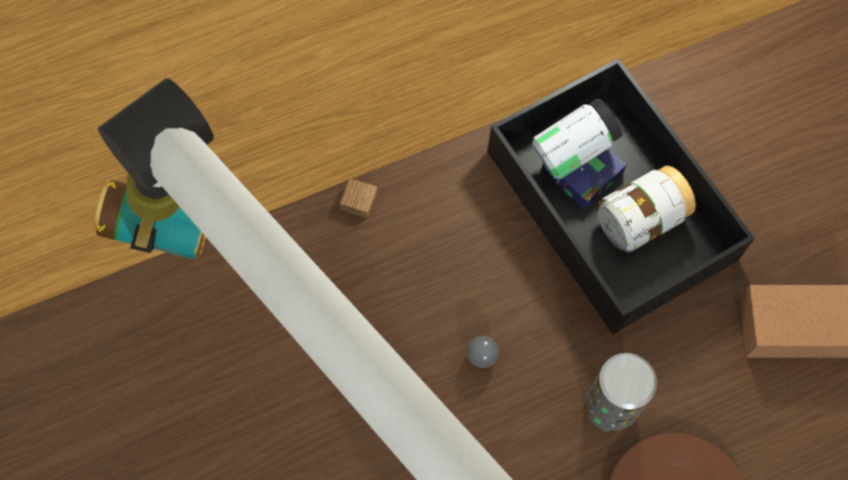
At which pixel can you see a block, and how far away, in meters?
(358, 198), 1.553 meters

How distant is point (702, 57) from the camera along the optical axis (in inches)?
65.66

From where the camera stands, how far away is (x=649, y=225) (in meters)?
1.495

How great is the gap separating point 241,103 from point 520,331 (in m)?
1.104

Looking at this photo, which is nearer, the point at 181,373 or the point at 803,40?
the point at 181,373

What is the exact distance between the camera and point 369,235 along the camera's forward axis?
1554mm

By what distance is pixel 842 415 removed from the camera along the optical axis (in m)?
1.477

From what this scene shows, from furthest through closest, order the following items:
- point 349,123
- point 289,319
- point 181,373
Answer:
point 349,123 → point 181,373 → point 289,319

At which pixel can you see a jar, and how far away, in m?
(577,138), 1.501 m

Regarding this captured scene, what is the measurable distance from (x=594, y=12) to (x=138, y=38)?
95.6 centimetres

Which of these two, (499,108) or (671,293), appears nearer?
(671,293)

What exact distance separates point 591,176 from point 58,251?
117.6 cm

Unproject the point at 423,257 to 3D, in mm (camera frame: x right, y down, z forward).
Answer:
(-1, 23, 1544)

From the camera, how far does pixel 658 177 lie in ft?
4.960

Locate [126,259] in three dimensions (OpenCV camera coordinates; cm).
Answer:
(-57.0, 3.7, 228.2)

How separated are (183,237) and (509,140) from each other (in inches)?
18.94

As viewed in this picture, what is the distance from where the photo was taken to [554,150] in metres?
1.503

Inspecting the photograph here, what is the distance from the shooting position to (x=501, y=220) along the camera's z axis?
156.6 cm

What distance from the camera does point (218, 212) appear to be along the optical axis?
3.436 feet
